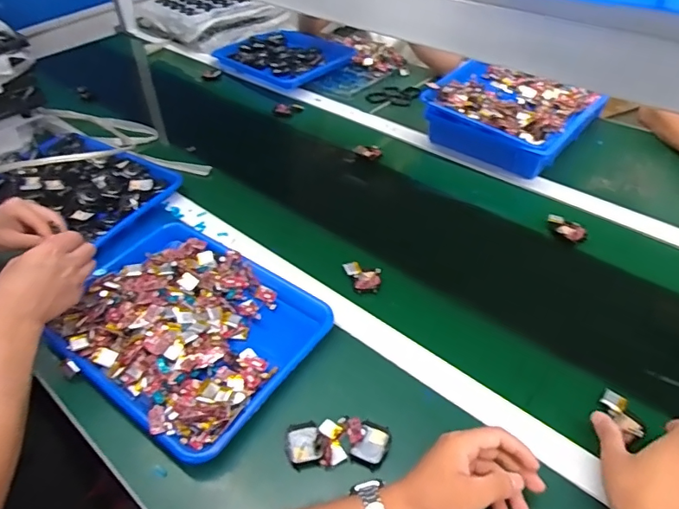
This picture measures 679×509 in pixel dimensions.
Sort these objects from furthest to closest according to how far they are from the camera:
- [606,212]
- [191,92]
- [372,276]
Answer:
[191,92] > [606,212] > [372,276]

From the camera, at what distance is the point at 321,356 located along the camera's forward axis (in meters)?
0.587

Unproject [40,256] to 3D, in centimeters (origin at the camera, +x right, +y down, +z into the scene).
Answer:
(-34.0, 0.3, 53.6)

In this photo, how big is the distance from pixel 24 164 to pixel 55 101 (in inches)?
10.51

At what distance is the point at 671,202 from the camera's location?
0.849m

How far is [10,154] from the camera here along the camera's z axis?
0.849 m

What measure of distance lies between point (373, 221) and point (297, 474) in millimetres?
1015

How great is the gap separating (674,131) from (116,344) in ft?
3.246

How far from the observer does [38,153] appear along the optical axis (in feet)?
2.913

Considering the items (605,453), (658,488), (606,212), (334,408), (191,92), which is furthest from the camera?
(191,92)

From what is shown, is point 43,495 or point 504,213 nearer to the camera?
point 43,495

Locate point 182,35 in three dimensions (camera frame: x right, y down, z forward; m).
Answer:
(-0.416, -0.582, 1.266)

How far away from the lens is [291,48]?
1187 millimetres

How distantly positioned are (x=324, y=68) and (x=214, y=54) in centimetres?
30.4

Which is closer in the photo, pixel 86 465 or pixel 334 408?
pixel 334 408

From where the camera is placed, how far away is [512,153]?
33.13 inches

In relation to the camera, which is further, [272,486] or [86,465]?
[86,465]

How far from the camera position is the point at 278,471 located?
500 millimetres

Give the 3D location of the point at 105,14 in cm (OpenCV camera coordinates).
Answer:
(-96.0, -98.2, 194.0)

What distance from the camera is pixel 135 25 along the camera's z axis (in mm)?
1377

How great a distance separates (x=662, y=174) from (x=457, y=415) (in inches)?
25.33

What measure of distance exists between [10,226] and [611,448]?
0.741 m

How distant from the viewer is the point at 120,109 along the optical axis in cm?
131.4
